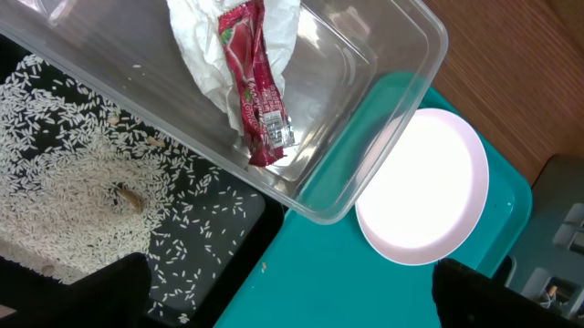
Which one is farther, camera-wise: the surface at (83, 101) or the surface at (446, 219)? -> The surface at (446, 219) is the farther one.
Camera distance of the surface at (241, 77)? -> About 0.245m from the camera.
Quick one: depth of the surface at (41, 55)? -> It's 0.195m away.
